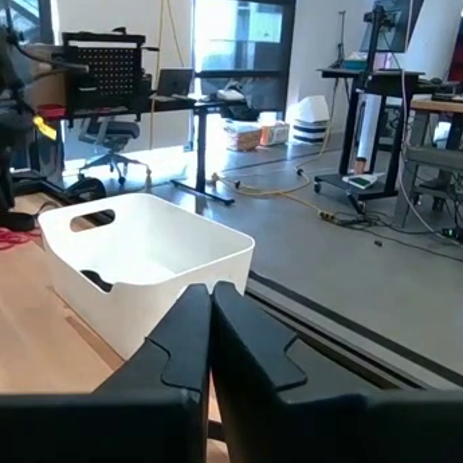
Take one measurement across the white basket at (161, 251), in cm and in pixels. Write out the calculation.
Real size ≈ 16.0 cm
Edge pixels: (63, 298), (203, 218)
Size in the image = √((203 - 63)² + (298 - 218)²) = 161 px
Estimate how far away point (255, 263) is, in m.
2.531
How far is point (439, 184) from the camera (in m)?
3.082
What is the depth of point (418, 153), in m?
2.818
